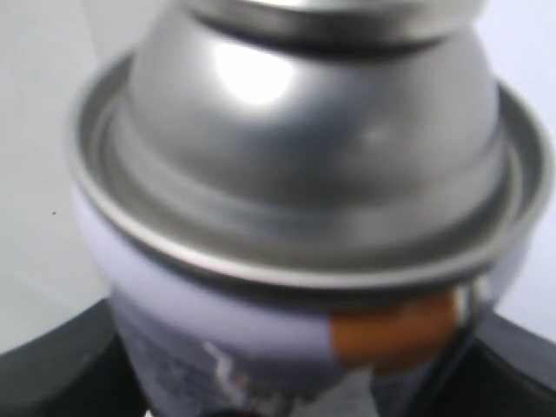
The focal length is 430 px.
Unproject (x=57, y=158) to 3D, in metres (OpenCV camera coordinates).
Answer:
(-0.201, -0.028, 0.396)

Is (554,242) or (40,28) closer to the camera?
(554,242)

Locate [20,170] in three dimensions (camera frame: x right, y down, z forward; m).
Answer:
(-0.226, -0.017, 0.380)

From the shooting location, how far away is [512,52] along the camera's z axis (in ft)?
0.553

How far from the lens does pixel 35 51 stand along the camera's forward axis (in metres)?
0.338

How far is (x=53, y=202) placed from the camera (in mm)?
417

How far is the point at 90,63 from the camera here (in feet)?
1.211

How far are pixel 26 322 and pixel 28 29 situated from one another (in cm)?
32.1

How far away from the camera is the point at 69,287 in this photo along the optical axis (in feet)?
1.605

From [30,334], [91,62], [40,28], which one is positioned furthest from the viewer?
[30,334]

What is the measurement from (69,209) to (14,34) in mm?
176

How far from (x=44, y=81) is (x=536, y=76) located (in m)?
0.348

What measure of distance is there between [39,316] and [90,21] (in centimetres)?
33.1

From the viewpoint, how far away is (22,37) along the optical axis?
327 millimetres

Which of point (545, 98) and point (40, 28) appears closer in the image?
point (545, 98)

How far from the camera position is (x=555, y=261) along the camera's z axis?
162 mm

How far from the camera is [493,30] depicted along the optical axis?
0.174 metres

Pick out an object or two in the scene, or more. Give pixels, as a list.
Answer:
- spray can [295, 174]
